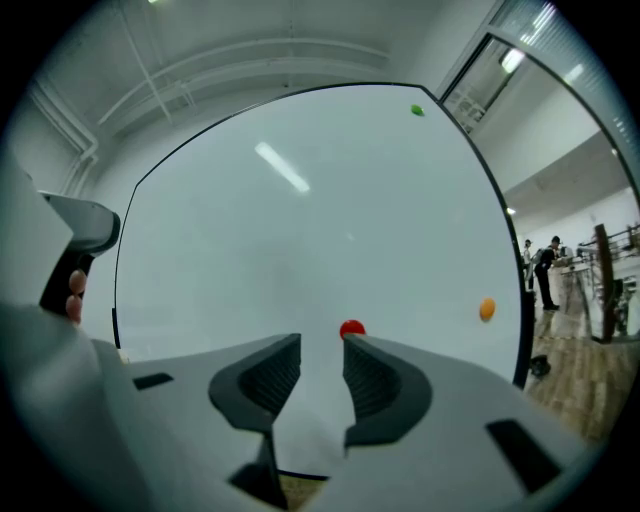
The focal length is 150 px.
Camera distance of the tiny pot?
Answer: I can't tell, because I don't see any tiny pot.
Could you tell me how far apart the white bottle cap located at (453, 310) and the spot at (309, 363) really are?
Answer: I can't answer that: there isn't a white bottle cap in the photo.
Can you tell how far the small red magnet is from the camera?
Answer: 17.2 cm
